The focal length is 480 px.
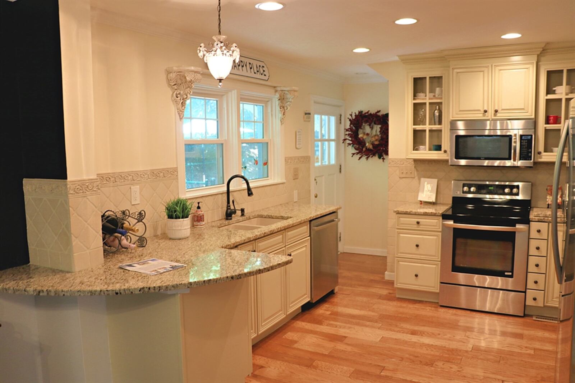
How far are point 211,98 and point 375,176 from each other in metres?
2.85

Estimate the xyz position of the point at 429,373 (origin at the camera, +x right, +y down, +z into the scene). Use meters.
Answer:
(0.94, 1.20, 3.16)

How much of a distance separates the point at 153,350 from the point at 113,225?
2.61 ft

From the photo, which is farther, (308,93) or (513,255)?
(308,93)

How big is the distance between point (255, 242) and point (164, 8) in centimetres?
163

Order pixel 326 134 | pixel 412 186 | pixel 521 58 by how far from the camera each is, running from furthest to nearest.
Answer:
pixel 326 134 → pixel 412 186 → pixel 521 58

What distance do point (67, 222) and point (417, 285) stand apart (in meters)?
3.27

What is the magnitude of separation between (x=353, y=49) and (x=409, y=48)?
52 centimetres

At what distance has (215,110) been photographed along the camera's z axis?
13.4 ft

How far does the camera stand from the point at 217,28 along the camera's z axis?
345 cm

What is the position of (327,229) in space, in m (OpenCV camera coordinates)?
(0.38, 0.36, 4.49)

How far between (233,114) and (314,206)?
123 cm

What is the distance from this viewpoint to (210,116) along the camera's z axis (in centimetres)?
402

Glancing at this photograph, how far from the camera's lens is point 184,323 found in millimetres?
2363

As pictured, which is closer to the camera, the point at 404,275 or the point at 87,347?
the point at 87,347

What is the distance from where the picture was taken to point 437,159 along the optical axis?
4.77 metres

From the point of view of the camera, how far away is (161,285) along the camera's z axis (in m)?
2.18

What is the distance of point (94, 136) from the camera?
107 inches

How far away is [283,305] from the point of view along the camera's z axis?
3.83 meters

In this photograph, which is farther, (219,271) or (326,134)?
(326,134)

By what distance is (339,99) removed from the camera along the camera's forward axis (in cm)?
613

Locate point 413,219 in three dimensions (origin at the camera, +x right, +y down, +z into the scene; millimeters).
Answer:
(1197, 264, 4512)

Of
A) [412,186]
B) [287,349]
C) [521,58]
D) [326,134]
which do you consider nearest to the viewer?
[287,349]
